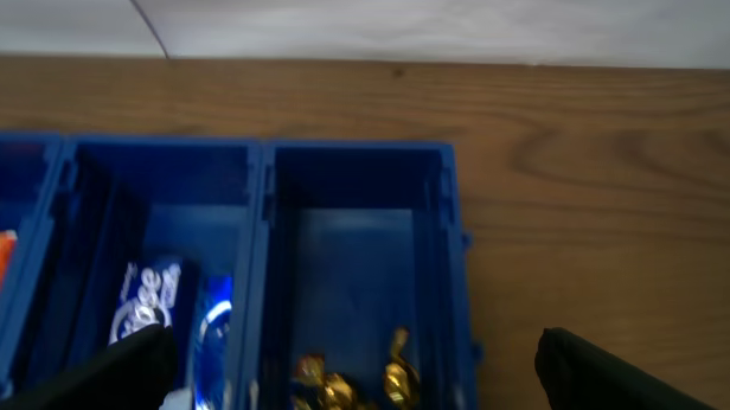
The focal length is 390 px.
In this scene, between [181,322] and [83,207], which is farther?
[181,322]

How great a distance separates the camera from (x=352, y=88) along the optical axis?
31.9 centimetres

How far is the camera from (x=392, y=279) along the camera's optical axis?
258mm

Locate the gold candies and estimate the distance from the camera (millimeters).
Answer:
(345, 382), 222 millimeters

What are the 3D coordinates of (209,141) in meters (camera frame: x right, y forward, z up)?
(-0.080, 0.199, 0.033)

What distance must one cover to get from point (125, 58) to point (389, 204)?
24.9cm

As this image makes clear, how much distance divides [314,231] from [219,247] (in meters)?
0.063

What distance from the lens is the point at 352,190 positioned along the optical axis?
0.808ft

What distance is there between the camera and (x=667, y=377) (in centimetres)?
25.0

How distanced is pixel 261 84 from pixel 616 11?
0.272m

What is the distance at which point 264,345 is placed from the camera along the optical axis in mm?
174

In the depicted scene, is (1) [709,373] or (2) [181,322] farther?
(1) [709,373]

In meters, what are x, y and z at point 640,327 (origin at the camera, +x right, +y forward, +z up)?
(0.186, 0.262, -0.083)

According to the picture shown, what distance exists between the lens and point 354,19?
0.934 ft

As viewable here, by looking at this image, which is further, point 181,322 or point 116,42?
point 116,42

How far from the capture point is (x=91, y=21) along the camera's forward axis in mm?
279

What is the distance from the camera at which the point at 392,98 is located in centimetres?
31.8

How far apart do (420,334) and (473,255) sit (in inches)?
2.75
